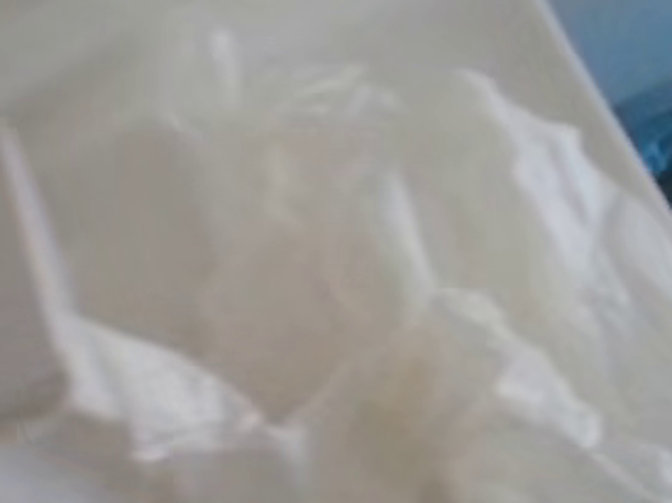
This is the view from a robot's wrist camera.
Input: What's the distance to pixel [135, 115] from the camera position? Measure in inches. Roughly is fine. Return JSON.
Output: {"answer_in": 11}
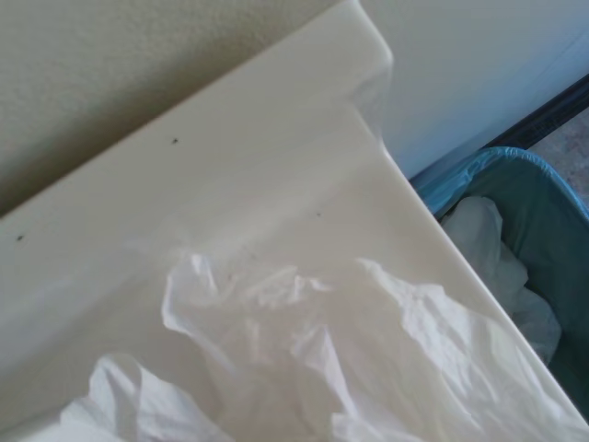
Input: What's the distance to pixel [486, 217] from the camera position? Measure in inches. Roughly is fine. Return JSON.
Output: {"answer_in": 31}
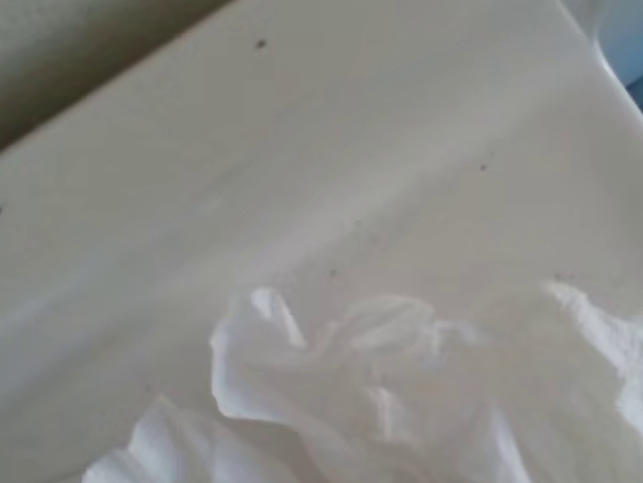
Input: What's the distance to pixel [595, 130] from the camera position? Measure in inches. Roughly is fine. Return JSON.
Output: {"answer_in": 7}
